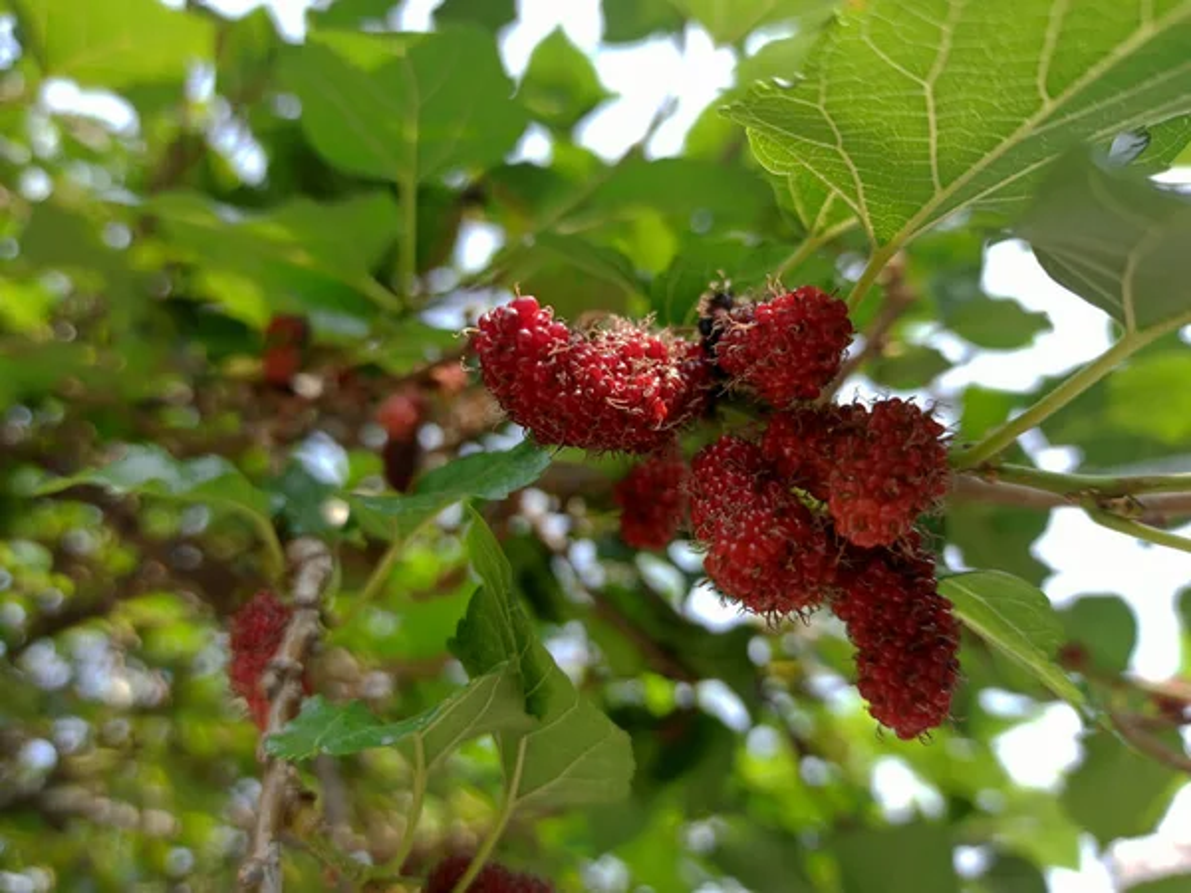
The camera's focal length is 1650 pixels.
I need to know which is larger in reality, the red mulberry at (590,380) or the mulberry cluster at (763,485). Answer: The mulberry cluster
What is the depth value of the red mulberry at (590,380)? Answer: Around 0.168 m
Estimate how far the green leaf at (550,695) lies from the red mulberry at (590,380) in the physical scene. Answer: Around 0.037 m
Looking at the red mulberry at (590,380), how wide is it? Answer: Around 0.012 m
